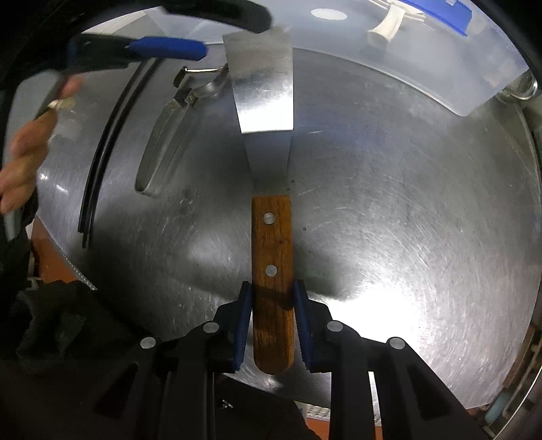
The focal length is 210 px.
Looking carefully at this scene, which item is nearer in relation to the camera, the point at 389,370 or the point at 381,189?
the point at 389,370

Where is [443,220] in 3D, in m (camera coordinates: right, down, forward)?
(0.127, -0.007, 0.110)

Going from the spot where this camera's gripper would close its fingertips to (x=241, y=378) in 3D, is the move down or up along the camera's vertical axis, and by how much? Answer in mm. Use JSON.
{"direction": "down", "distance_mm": 71}

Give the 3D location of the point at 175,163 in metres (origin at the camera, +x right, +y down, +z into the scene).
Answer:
(-0.072, -0.052, 0.145)

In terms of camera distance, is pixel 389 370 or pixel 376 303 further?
pixel 376 303

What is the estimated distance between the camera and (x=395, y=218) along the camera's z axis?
118mm

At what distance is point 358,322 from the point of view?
0.376 feet

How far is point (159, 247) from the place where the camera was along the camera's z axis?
0.143 metres

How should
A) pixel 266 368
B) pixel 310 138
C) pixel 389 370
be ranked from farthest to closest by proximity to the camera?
pixel 310 138 → pixel 266 368 → pixel 389 370

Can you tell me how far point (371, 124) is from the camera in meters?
0.124

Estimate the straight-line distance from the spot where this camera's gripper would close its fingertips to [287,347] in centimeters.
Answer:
4.1

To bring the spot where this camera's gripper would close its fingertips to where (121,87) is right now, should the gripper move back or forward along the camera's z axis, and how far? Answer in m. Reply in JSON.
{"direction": "forward", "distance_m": 0.029}

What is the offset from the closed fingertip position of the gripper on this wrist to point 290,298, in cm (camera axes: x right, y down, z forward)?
(1.1, 0.0, -2.4)

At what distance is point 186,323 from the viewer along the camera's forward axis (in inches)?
5.29

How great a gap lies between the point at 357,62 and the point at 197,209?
0.186 metres

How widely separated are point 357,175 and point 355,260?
0.055m

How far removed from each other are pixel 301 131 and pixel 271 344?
0.136 metres

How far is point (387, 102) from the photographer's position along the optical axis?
0.401 ft

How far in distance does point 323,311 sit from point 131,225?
160mm

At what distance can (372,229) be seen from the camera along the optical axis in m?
0.120

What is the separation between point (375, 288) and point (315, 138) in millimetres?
107

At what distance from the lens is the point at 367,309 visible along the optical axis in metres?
0.115

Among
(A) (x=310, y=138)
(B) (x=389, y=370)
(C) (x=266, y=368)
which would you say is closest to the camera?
(B) (x=389, y=370)

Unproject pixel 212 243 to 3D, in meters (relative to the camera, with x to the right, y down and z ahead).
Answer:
(-0.037, 0.009, 0.136)

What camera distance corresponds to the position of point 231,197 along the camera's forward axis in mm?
136

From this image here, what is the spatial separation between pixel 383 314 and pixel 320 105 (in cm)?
15.3

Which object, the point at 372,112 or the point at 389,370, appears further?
the point at 372,112
